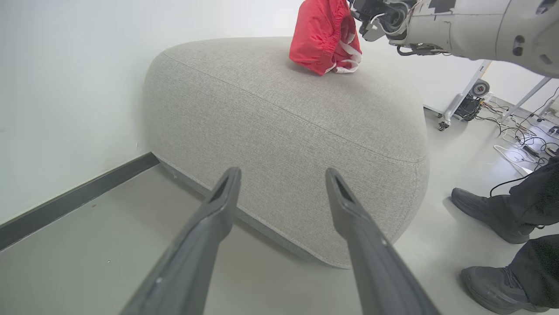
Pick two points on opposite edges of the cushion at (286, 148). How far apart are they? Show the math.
Real span ≈ 52.4 cm
Edges: (145, 125), (428, 171)
Span in the image = √((428 - 145)² + (171 - 125)²) = 287 px
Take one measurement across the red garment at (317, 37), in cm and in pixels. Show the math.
Real span ≈ 11.1 cm
Edges: (293, 37), (357, 37)
Span in the image = 357 - 293 = 64 px
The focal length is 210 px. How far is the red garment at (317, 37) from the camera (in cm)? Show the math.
Distance = focal length · real span / span in the image = 210 · 11.1 / 64 = 36.4 cm
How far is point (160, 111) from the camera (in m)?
0.401
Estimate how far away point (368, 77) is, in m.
0.453
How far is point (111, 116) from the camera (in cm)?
43.0
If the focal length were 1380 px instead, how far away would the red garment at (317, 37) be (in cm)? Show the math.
Distance = focal length · real span / span in the image = 1380 · 11.1 / 64 = 239.3 cm
